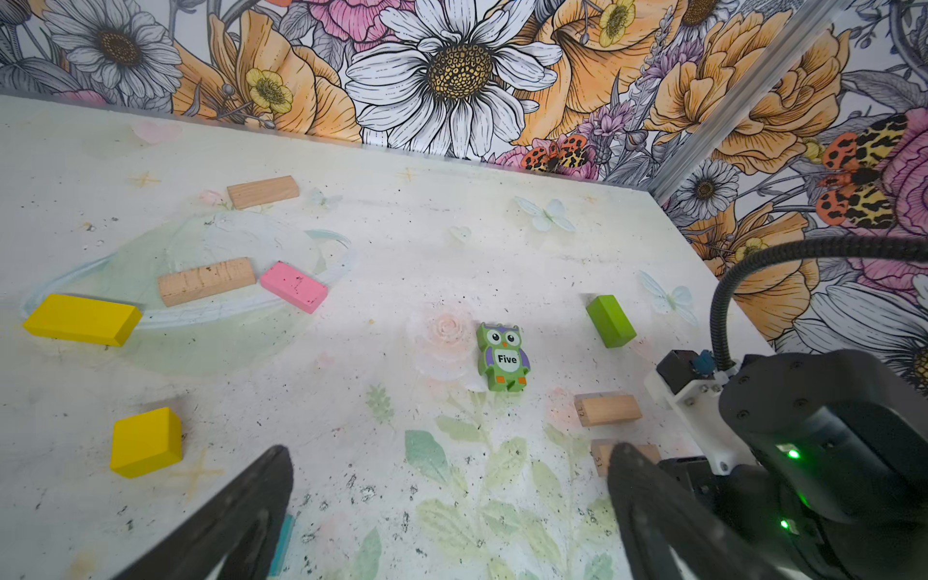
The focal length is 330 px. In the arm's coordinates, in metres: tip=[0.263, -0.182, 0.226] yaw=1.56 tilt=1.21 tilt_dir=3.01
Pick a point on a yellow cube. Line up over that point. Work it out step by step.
Yellow cube: pixel (145, 441)
Going straight down, the gripper lands at: (367, 543)
Gap right in the image ≈ -0.159 m
Gap up in the image ≈ 0.048 m
Image right, in the arm's axes = (cos(yaw), sin(yaw)) = (cos(1.56), sin(1.56)) = (0.011, 1.000)
Image up, in the arm's axes = (-sin(yaw), cos(yaw)) = (-1.000, 0.011)
Move = gap right × image right + gap up × image up = -0.159 × (0.011, 1.000) + 0.048 × (-1.000, 0.011) = (-0.050, -0.158) m
Goal = tip + move = (0.263, -0.182) + (-0.050, -0.158) = (0.213, -0.340) m
Distance to move = √((-0.050)² + (-0.158)²) = 0.166 m
Already lined up (within 0.02 m)? 0.166 ≥ 0.02, so no
